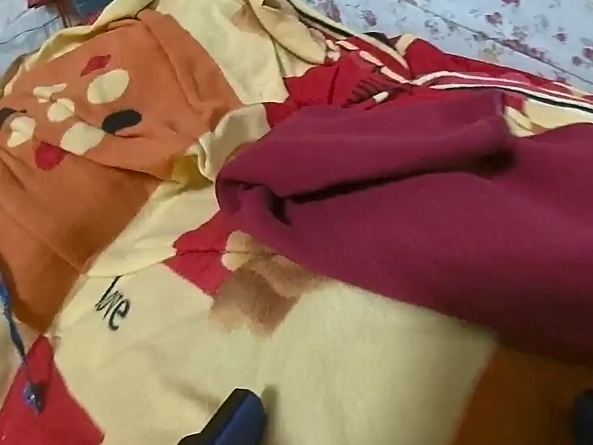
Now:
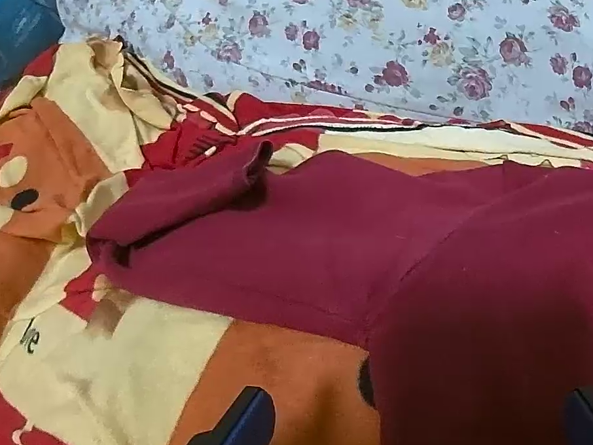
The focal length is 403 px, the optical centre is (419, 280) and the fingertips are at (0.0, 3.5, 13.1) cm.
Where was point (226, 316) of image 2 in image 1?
[484, 329]
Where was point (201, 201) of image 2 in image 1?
[434, 152]
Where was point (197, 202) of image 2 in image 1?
[427, 153]
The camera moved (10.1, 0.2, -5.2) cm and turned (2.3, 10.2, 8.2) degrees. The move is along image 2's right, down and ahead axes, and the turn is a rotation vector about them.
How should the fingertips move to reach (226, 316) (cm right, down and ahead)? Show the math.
In image 1: (484, 329)
Lens distortion: too large to triangulate
Depth by eye ≈ 19.1 cm
Right of the camera ≈ -9.9 cm
Down from the camera ≈ 1.9 cm
Offset = (right, down, depth) - fingertips = (-9.9, 1.9, 19.1) - (0.0, 3.5, 13.1) = (-9.9, -1.6, 6.0) cm
Would closing now pinch that exact spot? no
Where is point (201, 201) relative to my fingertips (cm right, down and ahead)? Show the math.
In image 1: (434, 152)
Lens distortion: too large to triangulate
Depth by eye ≈ 21.5 cm
Right of the camera ≈ -13.2 cm
Down from the camera ≈ -4.8 cm
Offset = (right, down, depth) - fingertips = (-13.2, -4.8, 21.5) - (0.0, 3.5, 13.1) = (-13.2, -8.3, 8.4) cm
Would closing now pinch that exact spot? no
